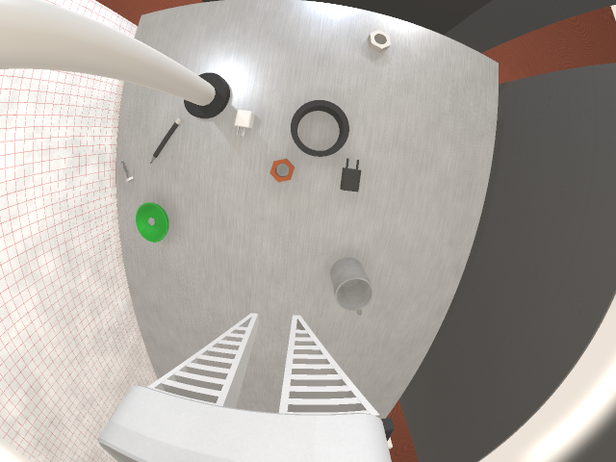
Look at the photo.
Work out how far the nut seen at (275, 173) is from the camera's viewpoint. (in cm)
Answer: 41.8 centimeters.
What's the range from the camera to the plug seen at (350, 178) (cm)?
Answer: 42.1 centimeters.
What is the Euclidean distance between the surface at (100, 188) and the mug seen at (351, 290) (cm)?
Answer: 64.2 centimeters.
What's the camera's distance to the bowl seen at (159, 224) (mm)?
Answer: 459 millimeters.
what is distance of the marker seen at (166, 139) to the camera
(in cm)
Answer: 39.9 centimeters.
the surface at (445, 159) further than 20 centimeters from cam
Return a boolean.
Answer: True
